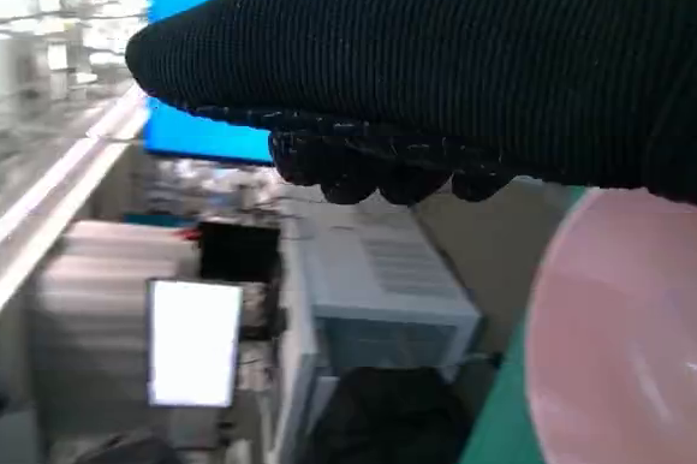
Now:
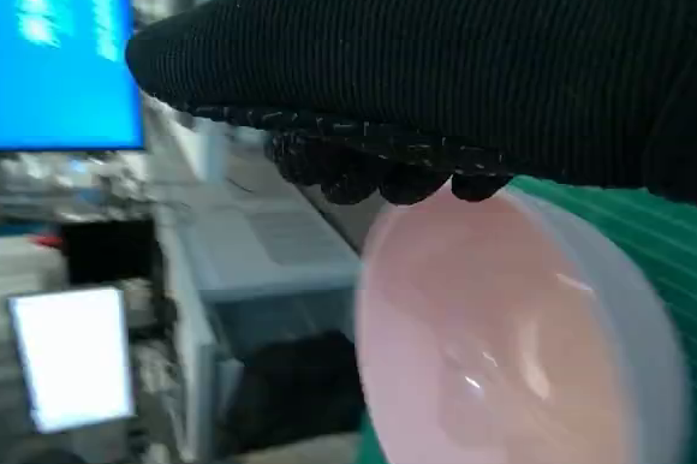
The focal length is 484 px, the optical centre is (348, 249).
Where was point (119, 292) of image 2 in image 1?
[239, 291]
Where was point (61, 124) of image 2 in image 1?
[224, 137]
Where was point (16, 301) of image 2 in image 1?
[155, 283]
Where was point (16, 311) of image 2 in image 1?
[153, 292]
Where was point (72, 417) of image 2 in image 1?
[179, 396]
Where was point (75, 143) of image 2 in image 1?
[231, 155]
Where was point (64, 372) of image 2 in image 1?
[180, 353]
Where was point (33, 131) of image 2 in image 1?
[200, 141]
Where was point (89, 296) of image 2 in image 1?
[214, 290]
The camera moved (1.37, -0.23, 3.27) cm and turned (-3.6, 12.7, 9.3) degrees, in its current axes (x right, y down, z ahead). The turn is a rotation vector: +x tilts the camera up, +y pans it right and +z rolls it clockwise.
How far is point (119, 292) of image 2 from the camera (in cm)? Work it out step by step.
Same point in image 1: (239, 291)
Lens distortion: small
With the camera's turn undone = (239, 291) rotated by (3.6, -12.7, -9.3) degrees = (126, 290)
Disparity in x = 126 - 119 = 7 px, too small to triangulate
Estimated depth ≈ 174.7 cm
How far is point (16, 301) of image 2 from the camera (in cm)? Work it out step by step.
Same point in image 1: (155, 283)
Lens distortion: small
With the camera's turn undone = (155, 283) rotated by (3.6, -12.7, -9.3) degrees = (25, 299)
Disparity in x = 25 - 16 = 9 px, too small to triangulate
Estimated depth ≈ 161.1 cm
